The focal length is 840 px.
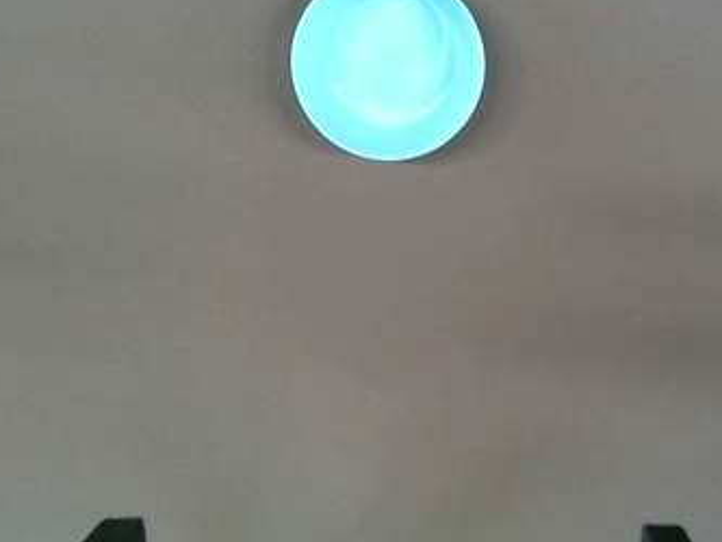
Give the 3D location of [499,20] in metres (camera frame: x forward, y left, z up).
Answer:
(0.542, -0.092, 0.165)

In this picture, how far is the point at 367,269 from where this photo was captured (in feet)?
2.01

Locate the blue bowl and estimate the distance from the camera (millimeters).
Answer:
(389, 63), 558 millimeters

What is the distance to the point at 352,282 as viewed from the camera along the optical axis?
61.7 cm

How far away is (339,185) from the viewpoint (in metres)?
0.59

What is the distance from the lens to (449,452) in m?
0.66

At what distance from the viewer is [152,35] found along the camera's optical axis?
566 mm

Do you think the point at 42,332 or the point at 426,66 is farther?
the point at 42,332

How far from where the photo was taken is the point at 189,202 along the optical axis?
1.987 ft

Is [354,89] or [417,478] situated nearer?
[354,89]

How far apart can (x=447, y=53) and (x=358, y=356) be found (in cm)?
23.4

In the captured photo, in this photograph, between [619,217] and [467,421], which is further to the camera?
[467,421]

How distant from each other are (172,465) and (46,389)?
0.364ft

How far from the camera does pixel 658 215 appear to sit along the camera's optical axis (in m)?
0.58

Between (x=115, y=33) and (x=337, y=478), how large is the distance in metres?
0.37

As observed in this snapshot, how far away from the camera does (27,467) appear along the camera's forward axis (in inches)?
27.38

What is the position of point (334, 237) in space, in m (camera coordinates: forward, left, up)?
(0.606, 0.017, 0.024)

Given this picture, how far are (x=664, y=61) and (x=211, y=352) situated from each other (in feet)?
1.27
